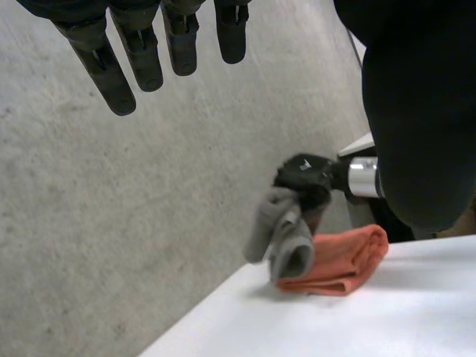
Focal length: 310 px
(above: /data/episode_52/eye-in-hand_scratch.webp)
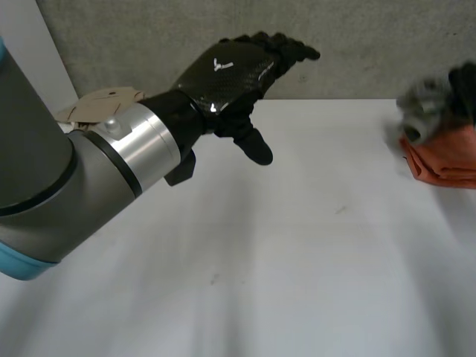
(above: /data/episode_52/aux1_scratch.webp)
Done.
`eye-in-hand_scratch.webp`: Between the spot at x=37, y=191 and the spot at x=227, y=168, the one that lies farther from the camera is the spot at x=227, y=168.
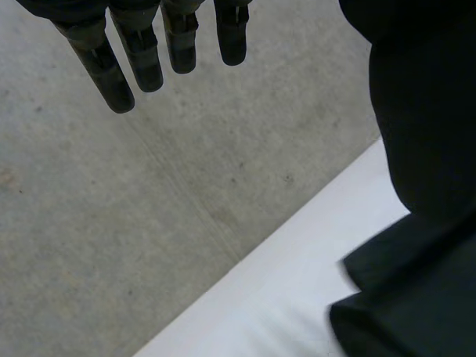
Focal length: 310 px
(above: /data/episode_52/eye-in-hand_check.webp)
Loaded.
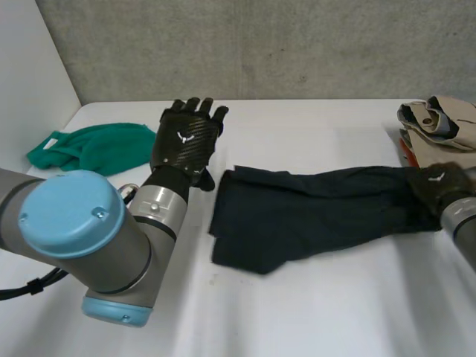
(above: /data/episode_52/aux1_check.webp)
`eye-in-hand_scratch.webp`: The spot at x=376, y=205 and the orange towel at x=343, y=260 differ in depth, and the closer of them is the orange towel at x=343, y=260.
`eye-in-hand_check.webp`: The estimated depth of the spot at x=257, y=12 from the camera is 76 centimetres.
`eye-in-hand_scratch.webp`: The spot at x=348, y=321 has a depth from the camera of 49 centimetres.
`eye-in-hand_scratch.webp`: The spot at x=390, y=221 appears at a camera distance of 179 centimetres.
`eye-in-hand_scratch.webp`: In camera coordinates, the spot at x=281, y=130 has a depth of 135 centimetres.
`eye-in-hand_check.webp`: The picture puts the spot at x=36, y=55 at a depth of 60 centimetres.
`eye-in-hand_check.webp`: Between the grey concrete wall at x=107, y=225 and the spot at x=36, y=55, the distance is 36 centimetres.
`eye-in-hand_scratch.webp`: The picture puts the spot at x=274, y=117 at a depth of 133 centimetres.
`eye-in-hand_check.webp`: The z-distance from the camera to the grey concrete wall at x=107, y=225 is 61 centimetres.
